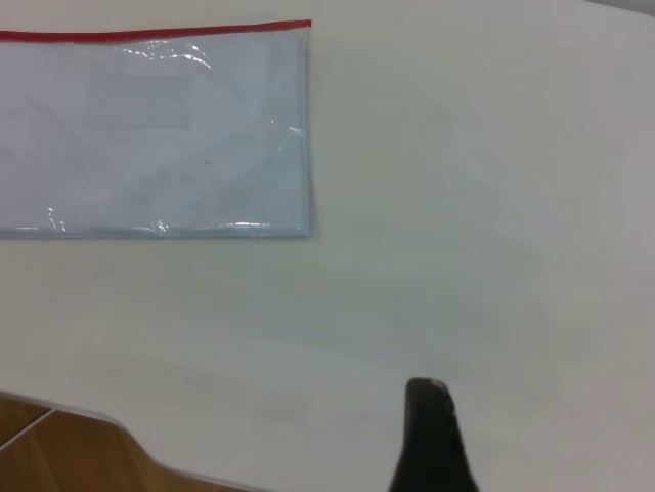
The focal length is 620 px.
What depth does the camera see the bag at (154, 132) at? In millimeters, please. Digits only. 568
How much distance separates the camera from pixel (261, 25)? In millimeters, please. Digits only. 639
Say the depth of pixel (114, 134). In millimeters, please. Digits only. 564
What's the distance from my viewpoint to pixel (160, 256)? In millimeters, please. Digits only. 511
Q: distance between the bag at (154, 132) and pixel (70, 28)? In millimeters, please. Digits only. 159
